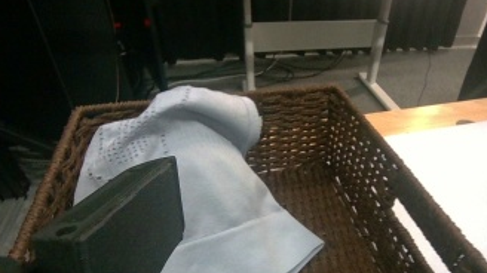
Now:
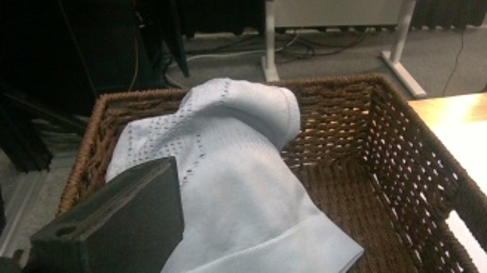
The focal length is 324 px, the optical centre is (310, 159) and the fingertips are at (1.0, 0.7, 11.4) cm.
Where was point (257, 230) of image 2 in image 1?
[218, 220]
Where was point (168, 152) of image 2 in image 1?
[134, 148]
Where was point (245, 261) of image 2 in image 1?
[207, 248]
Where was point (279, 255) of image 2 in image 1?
[240, 243]
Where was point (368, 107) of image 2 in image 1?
[327, 114]
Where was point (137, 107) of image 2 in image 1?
[110, 117]
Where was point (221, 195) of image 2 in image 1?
[184, 187]
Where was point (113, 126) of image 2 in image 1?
[87, 135]
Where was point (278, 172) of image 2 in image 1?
[239, 170]
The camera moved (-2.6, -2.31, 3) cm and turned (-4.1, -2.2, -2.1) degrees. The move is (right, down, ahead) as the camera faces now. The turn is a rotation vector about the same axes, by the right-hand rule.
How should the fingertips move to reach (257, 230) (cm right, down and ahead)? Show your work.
In image 1: (218, 220)
Lens distortion: small
With the camera's turn undone = (218, 220) rotated by (4.1, 2.2, 2.1) degrees = (230, 193)
Shift in y = 193 - 230 = -37 px
Pixels from centre = 193 - 159 = 34 px
Depth = (focal length * move down - pixels from centre * move ahead) / shift = (324 * (-2.31) - 34 * 3) / (-37) = (-748.44 - 102) / (-37) = -850.44 / (-37) = 23.0 cm
Right of the camera = (x - centre x) * depth / focal length = (257 - 310) * 23.0 / 324 = -3.8 cm
Down from the camera = (y - centre y) * depth / focal length = (230 - 159) * 23.0 / 324 = 5.0 cm
From the fingertips = (right, down, depth) - fingertips = (-3.8, 5.0, 23.0) - (1.0, 0.7, 11.4) = (-4.8, 4.3, 11.6) cm
Would the fingertips close on that exact spot? no
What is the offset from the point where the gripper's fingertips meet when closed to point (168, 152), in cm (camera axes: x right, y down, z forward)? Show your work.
In image 1: (134, 148)
Lens distortion: small
With the camera's turn undone = (134, 148) rotated by (4.1, 2.2, 2.1) degrees = (150, 119)
Shift in y = 119 - 152 = -33 px
Pixels from centre = 119 - 159 = -40 px
Depth = (focal length * move down - pixels from centre * move ahead) / shift = (324 * (-2.31) - (-40) * 3) / (-33) = (-748.44 - (-120)) / (-33) = -628.44 / (-33) = 19.0 cm
Right of the camera = (x - centre x) * depth / focal length = (168 - 310) * 19.0 / 324 = -8.3 cm
Down from the camera = (y - centre y) * depth / focal length = (152 - 159) * 19.0 / 324 = -0.4 cm
From the fingertips = (right, down, depth) - fingertips = (-8.3, -0.4, 19.0) - (1.0, 0.7, 11.4) = (-9.3, -1.1, 7.6) cm
Would the fingertips close on that exact spot? no
